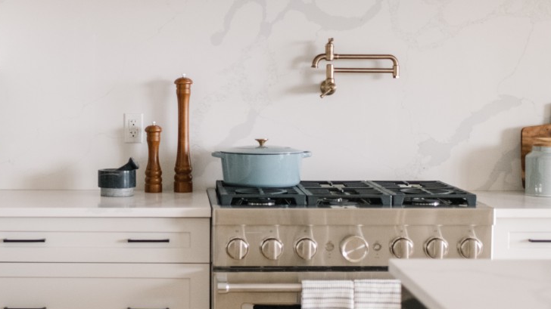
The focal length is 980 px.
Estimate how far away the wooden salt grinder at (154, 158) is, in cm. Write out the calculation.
Endpoints: (153, 124), (153, 193)
True size ≈ 24.8 cm
Size in pixels = 193 − 124 = 69 px
Depth = focal length × true size / size in pixels = 980 × 24.8 / 69 = 352.2 cm
